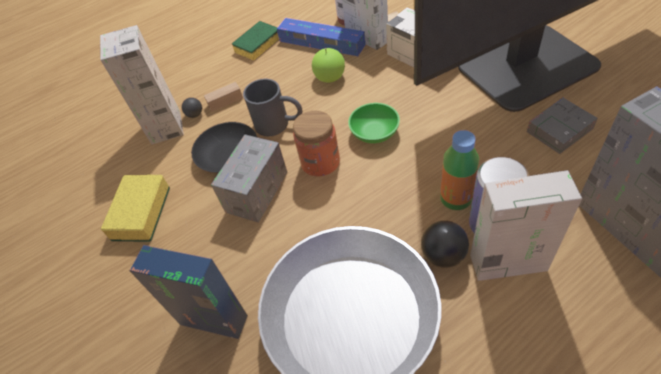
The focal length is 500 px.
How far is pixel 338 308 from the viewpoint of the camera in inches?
27.30

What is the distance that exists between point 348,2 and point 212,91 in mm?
331

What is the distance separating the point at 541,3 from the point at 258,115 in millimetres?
517

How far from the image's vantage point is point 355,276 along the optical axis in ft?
2.366

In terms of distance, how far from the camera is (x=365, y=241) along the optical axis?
72.6 centimetres

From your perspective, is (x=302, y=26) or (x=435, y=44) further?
(x=302, y=26)

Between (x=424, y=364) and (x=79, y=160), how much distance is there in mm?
726

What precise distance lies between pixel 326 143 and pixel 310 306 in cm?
25.3

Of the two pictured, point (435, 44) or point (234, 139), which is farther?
point (234, 139)

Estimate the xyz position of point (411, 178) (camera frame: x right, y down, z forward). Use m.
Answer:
(0.135, -0.014, 0.821)

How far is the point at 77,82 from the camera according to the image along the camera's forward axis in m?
1.096

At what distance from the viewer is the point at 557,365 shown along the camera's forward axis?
61.7 cm

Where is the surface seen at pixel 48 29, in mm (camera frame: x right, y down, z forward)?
(-707, -396, 1246)

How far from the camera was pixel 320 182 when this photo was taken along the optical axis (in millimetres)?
839

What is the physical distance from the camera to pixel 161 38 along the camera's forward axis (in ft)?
3.802

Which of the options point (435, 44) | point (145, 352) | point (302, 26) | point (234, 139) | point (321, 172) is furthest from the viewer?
point (302, 26)

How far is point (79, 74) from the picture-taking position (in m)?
1.113
